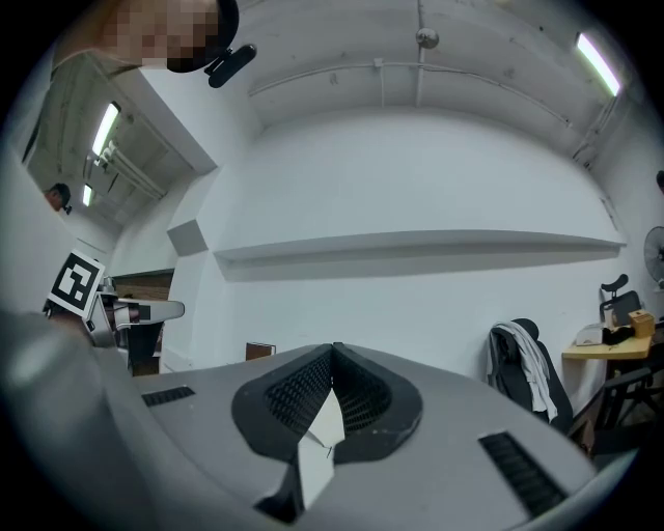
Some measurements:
From the camera's viewpoint, the farther of the surface at <234, 316> and the surface at <355, 231> is the surface at <234, 316>.
The photo places the surface at <298, 216> at a depth of 755 mm.
Relative to the camera, the surface at <460, 250> sits at a depth of 685 mm.
From the lens, the surface at <250, 287> is about 853 mm away.
